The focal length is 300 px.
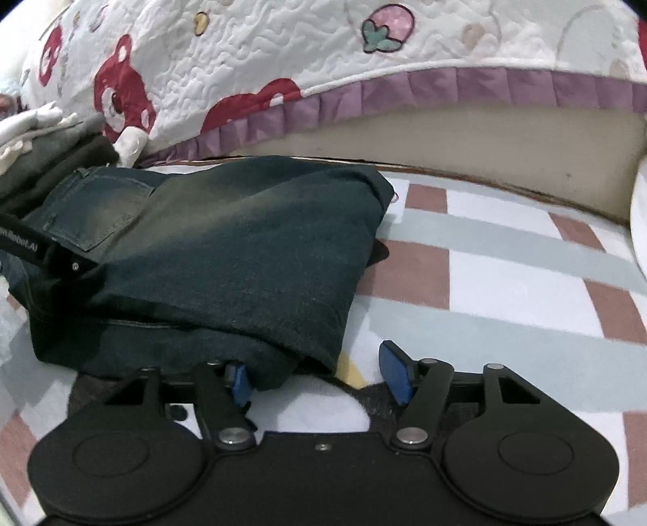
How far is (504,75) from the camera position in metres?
0.226

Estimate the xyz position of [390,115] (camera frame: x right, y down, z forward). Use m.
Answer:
(0.087, -0.205, 0.324)

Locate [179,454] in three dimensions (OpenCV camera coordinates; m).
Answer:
(-0.028, 0.034, 0.048)

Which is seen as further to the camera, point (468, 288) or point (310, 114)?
point (310, 114)

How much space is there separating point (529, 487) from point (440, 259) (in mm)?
202

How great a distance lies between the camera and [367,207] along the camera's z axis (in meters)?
0.193

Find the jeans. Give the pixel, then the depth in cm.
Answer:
[227, 259], 14.8 cm

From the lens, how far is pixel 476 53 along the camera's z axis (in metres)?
0.228

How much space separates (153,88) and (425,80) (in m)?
0.454

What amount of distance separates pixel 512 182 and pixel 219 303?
381 millimetres

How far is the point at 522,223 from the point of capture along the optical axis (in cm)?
25.9

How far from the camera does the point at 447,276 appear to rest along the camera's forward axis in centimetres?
20.6

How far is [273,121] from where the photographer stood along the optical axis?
1.246 ft

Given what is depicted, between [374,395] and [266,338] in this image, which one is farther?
[374,395]

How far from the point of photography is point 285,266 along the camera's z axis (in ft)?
0.481

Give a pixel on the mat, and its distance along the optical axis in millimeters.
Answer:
[506, 291], 189 millimeters

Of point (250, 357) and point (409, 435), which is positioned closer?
point (409, 435)

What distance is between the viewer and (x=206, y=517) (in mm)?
34

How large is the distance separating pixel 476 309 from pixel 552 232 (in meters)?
0.173
